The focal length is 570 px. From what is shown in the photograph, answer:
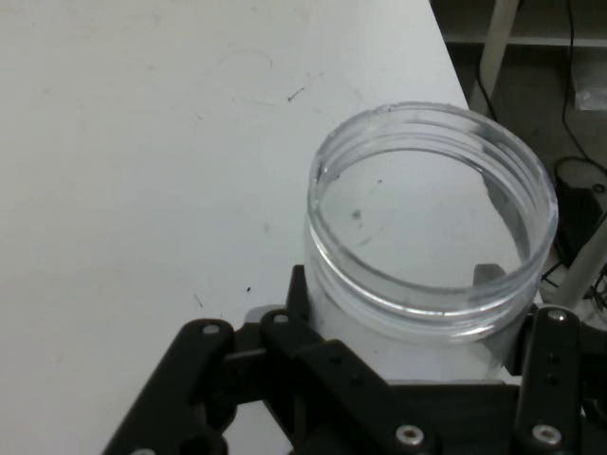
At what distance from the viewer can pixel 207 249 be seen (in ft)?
1.214

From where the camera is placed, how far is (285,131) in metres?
0.448

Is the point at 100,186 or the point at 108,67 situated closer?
the point at 100,186

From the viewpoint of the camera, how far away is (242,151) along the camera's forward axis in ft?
1.417

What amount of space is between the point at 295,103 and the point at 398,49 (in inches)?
4.81

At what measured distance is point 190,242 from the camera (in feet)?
1.227

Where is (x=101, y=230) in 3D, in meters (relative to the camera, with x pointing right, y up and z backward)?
(-0.134, -0.003, -0.379)

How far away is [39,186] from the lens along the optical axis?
15.92 inches

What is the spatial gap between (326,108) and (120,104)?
16.6cm

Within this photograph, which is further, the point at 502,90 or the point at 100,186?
the point at 502,90

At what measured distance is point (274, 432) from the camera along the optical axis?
296 millimetres

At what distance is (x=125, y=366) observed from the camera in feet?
1.039

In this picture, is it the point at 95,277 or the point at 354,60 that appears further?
the point at 354,60

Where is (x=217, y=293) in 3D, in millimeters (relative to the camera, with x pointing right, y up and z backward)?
(-53, -41, -348)

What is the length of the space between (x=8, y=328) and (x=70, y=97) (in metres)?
0.216

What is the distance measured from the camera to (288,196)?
15.80 inches

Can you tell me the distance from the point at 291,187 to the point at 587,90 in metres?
1.155
